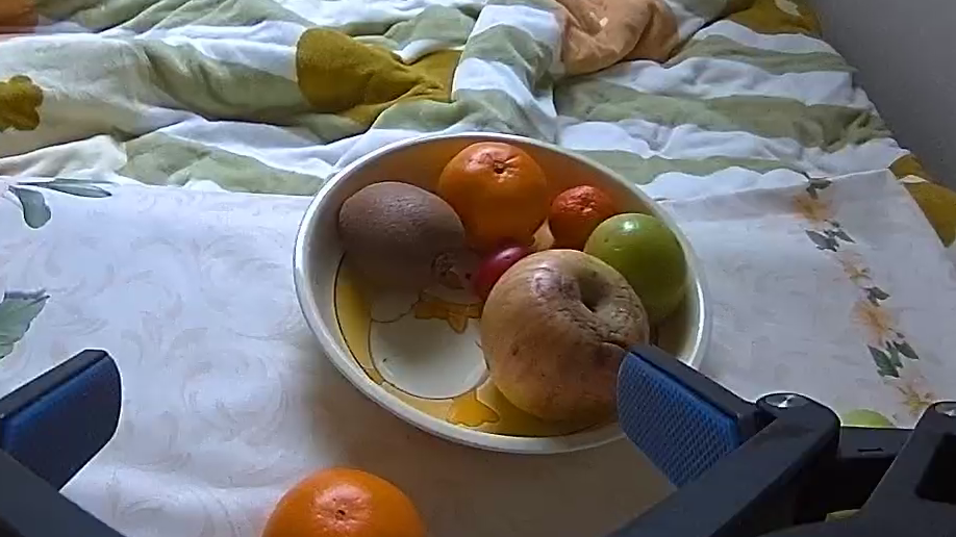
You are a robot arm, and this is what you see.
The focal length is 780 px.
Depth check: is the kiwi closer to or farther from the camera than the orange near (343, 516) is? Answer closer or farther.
farther
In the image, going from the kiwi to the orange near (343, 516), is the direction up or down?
down
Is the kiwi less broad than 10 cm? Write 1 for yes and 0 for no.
1
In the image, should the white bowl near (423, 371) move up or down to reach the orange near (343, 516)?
down
